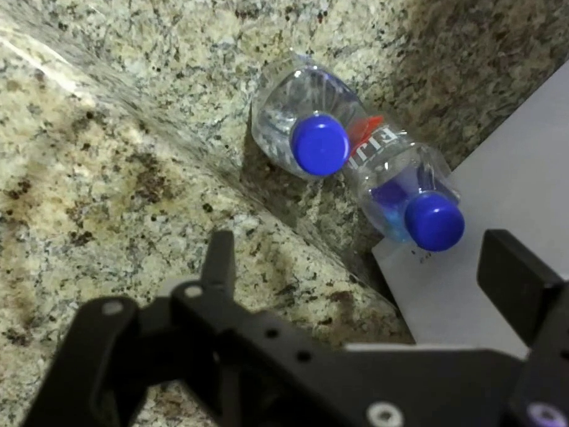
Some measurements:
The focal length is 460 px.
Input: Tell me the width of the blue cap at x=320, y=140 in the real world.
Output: 1.1 inches
